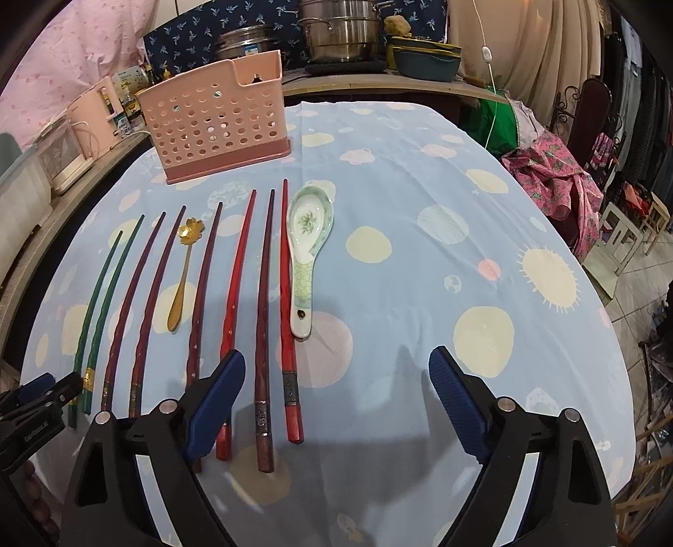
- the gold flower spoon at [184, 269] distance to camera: 19.4 cm.
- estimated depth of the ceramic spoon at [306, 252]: 19.3 cm.
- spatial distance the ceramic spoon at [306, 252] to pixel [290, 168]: 14.2 cm.
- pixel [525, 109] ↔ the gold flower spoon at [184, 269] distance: 127.7 cm.
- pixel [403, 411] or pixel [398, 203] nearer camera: Pixel [403, 411].
